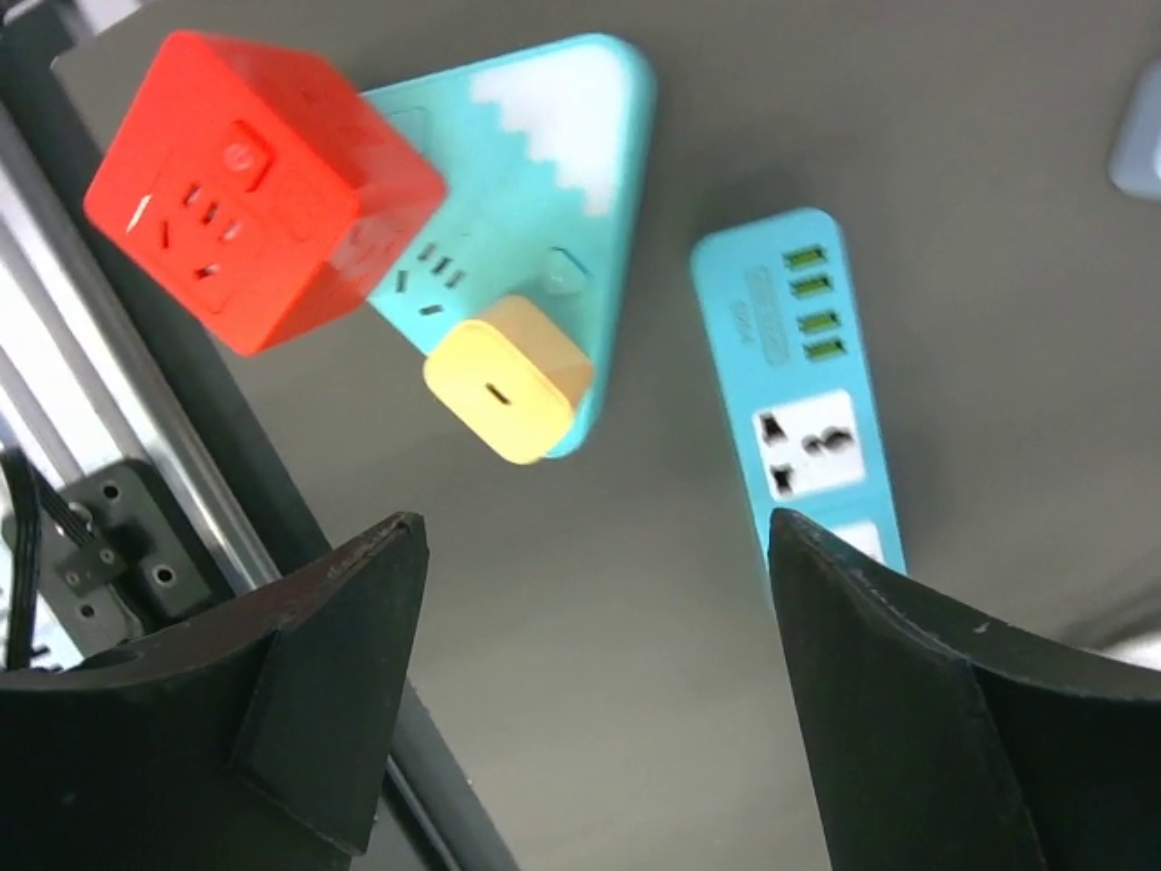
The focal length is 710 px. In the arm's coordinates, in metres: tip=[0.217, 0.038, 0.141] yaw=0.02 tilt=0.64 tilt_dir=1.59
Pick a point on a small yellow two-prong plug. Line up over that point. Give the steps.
Small yellow two-prong plug: at (505, 371)
Spot straight below the gripper: (598, 417)
Error right in the picture ≈ -0.026 m
Error up in the picture ≈ 0.026 m
Picture right, in the arm's axes = (cos(yaw), sin(yaw)) = (cos(0.02), sin(0.02)) = (1.000, 0.020)
Picture up, in the arm's axes = (-sin(yaw), cos(yaw)) = (-0.020, 1.000)
Move = error right × picture right + error up × picture up = -0.026 × (1.000, 0.020) + 0.026 × (-0.020, 1.000) = (-0.027, 0.025) m
Target = tip + move = (0.217, 0.038) + (-0.027, 0.025) = (0.190, 0.063) m
Length of the move = √((-0.027)² + 0.025²) = 0.037 m
Lined up before the move (within 0.02 m)? 0.037 ≥ 0.02, so no
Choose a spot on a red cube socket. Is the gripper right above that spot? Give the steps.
Red cube socket: at (251, 182)
Spot straight below the gripper: (598, 417)
Error right in the picture ≈ -0.086 m
Error up in the picture ≈ 0.075 m
Picture right, in the arm's axes = (cos(yaw), sin(yaw)) = (cos(0.02), sin(0.02)) = (1.000, 0.020)
Picture up, in the arm's axes = (-sin(yaw), cos(yaw)) = (-0.020, 1.000)
Move = error right × picture right + error up × picture up = -0.086 × (1.000, 0.020) + 0.075 × (-0.020, 1.000) = (-0.087, 0.073) m
Target = tip + move = (0.217, 0.038) + (-0.087, 0.073) = (0.130, 0.111) m
Length of the move = √((-0.087)² + 0.073²) = 0.114 m
Lined up (within 0.02 m)? 0.114 ≥ 0.02, so no
